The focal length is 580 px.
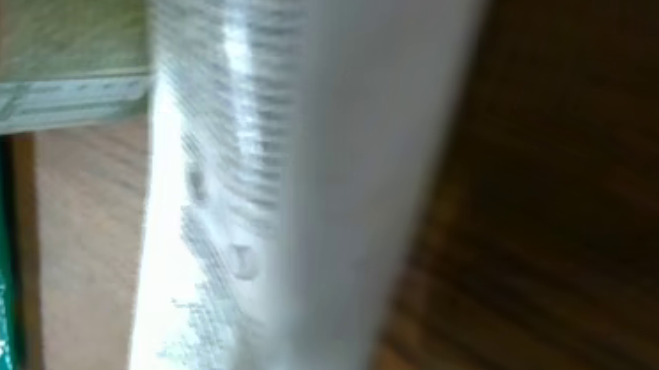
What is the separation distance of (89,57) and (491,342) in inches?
3.31

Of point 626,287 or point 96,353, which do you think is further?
point 96,353

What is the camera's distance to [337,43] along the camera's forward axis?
0.06 meters

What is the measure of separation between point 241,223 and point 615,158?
54 millimetres

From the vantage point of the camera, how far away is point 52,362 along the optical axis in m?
0.20

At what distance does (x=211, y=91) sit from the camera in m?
0.07

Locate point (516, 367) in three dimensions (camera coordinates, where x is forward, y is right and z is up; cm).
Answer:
(10.1, 3.1, -3.1)

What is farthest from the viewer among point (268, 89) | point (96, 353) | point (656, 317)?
point (96, 353)

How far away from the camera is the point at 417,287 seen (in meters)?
0.11

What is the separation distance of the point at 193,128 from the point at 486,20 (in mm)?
48

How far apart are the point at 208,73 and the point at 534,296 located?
0.06m

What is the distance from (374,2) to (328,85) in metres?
0.01

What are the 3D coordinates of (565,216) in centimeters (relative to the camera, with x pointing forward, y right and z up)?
(9.2, 3.5, -0.5)

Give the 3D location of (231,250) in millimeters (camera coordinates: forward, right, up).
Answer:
(81, -14, -9)

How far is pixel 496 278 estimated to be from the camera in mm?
100

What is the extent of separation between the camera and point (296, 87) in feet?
0.21

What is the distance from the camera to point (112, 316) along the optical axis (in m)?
0.17

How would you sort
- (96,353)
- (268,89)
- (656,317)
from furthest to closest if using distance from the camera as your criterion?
(96,353) → (656,317) → (268,89)

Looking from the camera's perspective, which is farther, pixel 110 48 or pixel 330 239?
pixel 110 48

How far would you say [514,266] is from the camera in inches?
3.85

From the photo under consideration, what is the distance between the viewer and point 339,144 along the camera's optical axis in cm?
7.0

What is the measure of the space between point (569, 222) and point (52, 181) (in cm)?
14.8

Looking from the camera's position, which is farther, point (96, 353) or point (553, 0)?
point (96, 353)
